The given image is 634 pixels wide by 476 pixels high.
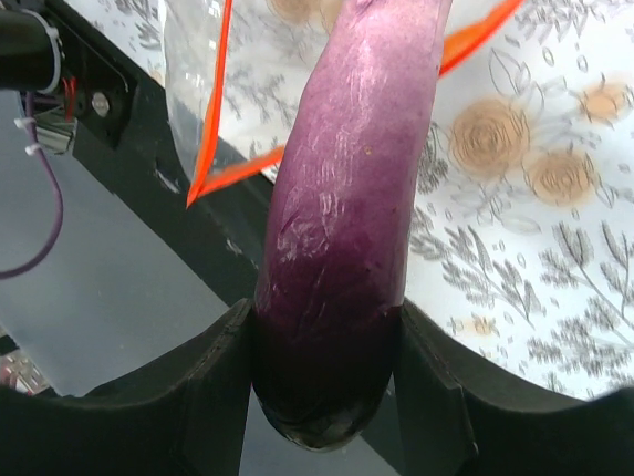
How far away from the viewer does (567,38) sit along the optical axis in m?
0.201

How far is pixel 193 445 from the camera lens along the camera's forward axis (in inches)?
2.91

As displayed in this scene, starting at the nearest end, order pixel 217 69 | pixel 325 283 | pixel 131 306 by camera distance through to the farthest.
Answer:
pixel 325 283 < pixel 217 69 < pixel 131 306

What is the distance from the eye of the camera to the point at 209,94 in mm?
319

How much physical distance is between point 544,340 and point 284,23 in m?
0.246

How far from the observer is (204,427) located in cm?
7.9

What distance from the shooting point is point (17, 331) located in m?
0.633

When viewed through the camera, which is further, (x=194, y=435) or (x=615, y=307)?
(x=615, y=307)

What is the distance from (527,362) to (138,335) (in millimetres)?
382

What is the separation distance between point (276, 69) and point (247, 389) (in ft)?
0.737

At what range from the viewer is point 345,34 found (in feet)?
0.399

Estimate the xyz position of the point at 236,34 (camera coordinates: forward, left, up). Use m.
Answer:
(0.294, 0.054, 0.135)

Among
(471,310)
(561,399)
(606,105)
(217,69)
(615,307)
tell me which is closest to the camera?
(561,399)

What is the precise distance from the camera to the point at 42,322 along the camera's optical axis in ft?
1.903

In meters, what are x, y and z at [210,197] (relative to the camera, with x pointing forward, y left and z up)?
(0.349, 0.084, 0.032)

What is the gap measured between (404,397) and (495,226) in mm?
157

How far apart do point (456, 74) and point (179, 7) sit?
0.669 ft

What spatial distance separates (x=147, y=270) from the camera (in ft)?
1.386

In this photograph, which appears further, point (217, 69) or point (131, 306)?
point (131, 306)

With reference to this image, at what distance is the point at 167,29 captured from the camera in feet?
1.060

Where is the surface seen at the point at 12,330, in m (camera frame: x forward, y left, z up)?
(0.642, 0.448, -0.136)

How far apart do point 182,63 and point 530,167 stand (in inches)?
9.87

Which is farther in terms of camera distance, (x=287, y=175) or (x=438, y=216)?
(x=438, y=216)
